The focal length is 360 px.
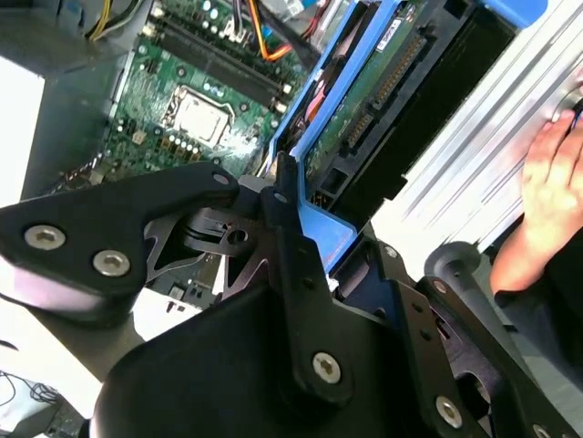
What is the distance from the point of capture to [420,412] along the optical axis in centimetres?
6.7

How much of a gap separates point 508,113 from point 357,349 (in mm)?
445

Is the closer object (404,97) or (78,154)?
(404,97)

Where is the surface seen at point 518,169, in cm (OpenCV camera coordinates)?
(29.1, -6.1, 45.5)

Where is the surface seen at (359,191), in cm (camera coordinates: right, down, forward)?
(2.5, -1.0, 13.3)

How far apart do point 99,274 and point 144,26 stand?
35.8 centimetres

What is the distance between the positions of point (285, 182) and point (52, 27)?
34.2 cm

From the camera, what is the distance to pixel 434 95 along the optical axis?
4.55 inches

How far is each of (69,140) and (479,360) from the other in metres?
0.378

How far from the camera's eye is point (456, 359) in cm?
10.4

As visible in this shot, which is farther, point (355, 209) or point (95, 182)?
point (95, 182)

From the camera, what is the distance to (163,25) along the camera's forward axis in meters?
0.349

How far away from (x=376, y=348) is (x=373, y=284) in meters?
0.032

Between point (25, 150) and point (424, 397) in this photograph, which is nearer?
point (424, 397)

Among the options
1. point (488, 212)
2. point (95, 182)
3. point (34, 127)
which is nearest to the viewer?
point (34, 127)

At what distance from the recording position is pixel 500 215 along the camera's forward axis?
49.0 cm

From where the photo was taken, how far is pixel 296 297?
76 millimetres

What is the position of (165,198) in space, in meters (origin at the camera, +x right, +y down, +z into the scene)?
(-0.031, -0.005, 0.090)

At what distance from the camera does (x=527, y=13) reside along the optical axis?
100mm

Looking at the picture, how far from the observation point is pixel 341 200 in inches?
5.34

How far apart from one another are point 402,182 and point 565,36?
1.303 feet

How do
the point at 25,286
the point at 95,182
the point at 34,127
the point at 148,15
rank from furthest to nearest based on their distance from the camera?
1. the point at 95,182
2. the point at 148,15
3. the point at 34,127
4. the point at 25,286

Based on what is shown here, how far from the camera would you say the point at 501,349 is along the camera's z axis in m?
0.102
